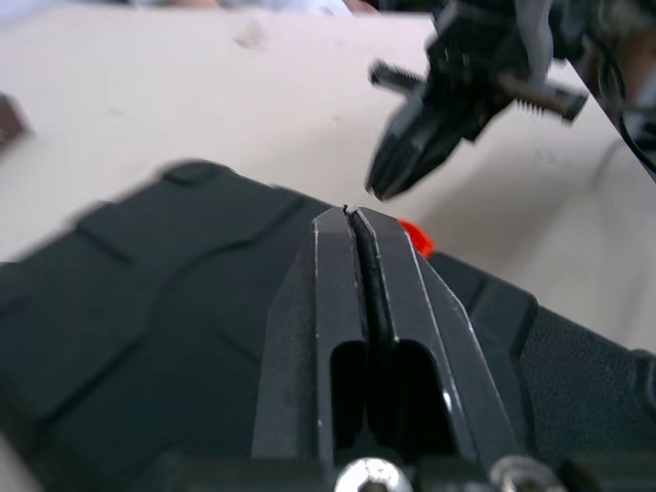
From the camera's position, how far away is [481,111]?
224mm

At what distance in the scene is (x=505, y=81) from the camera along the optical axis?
0.206 meters

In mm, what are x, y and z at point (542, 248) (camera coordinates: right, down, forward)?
(143, 2, 268)

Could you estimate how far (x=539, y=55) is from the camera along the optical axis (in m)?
0.206

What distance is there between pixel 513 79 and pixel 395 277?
0.188 meters

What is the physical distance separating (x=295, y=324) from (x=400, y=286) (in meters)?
0.017

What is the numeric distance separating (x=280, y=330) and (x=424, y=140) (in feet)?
0.588

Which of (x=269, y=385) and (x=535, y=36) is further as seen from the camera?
(x=535, y=36)

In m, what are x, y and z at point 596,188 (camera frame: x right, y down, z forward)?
(0.219, -0.047, 0.328)

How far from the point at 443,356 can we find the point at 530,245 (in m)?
0.243

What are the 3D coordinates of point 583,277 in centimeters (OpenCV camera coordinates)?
(15.8, 2.0, 24.8)

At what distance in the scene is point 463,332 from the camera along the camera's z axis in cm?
6.1

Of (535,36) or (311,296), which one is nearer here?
(311,296)

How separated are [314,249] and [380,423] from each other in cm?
3.1

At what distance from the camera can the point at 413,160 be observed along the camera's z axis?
0.216m

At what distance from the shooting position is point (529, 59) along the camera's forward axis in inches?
8.07

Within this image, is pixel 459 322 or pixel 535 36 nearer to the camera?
pixel 459 322

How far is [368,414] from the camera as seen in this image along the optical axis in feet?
0.213

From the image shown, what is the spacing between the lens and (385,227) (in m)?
0.077

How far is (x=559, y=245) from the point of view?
272 millimetres

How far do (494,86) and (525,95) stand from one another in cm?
1.7
